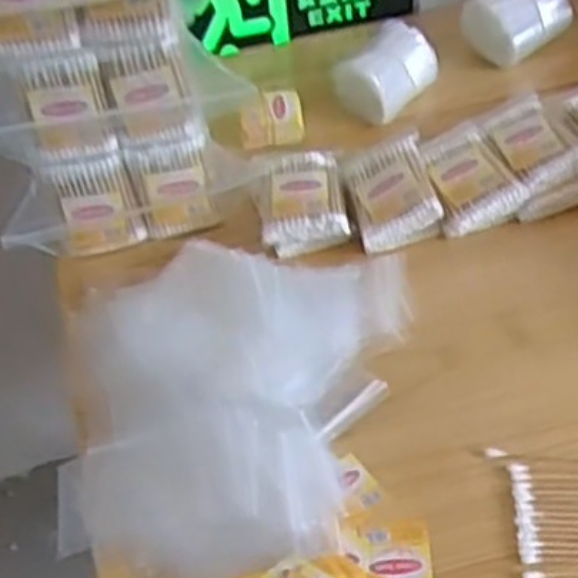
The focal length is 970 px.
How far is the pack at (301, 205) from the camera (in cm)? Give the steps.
Opposite edges: (289, 152), (311, 252)
True size ≈ 7.2 cm
Size in the image = √((311 − 289)² + (252 − 152)²) = 102 px
Depth = focal length × true size / size in the image = 970 × 7.2 / 102 = 68.5 cm
